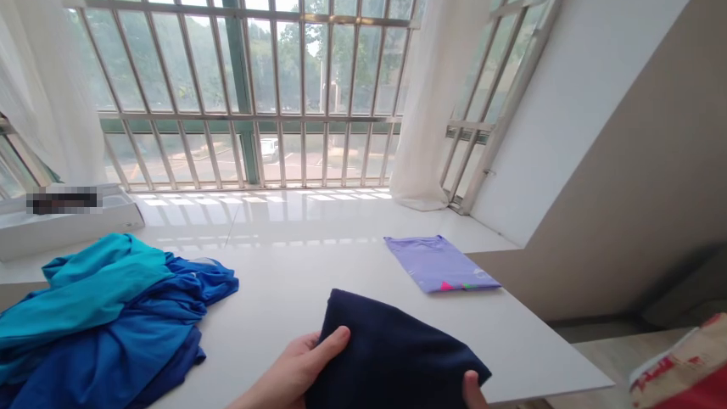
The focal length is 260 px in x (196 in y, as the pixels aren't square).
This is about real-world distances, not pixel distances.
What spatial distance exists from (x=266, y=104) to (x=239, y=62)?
0.646 feet

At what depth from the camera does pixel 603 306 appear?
129.7cm

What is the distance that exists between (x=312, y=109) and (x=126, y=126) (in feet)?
2.455

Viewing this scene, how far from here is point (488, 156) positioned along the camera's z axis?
3.291 feet

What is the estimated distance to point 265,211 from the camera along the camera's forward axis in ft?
4.448

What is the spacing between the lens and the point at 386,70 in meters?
1.097

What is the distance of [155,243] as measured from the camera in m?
1.414

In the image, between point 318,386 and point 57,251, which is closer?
point 318,386

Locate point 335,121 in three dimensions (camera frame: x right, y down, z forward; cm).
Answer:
(-13.0, -47.9, 117.1)

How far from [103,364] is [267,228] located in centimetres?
120.5

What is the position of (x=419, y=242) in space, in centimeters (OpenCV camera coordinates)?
(14.3, 13.3, 71.7)

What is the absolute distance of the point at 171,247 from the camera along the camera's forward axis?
1.439 m

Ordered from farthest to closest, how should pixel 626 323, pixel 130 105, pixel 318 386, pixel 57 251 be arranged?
1. pixel 626 323
2. pixel 130 105
3. pixel 57 251
4. pixel 318 386

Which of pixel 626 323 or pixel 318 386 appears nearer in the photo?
pixel 318 386

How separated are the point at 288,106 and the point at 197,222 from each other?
36.27 inches

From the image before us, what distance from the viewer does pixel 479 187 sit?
1.055 m

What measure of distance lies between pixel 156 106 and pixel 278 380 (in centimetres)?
123.7

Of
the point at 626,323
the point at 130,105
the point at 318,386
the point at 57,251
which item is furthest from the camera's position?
the point at 626,323

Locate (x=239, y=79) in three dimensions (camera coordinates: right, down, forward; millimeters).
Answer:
(-484, -638, 989)

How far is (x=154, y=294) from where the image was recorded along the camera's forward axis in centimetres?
36.5

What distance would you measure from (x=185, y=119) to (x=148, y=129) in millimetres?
161

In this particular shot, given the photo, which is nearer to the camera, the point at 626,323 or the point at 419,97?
the point at 419,97

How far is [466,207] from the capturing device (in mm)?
1124
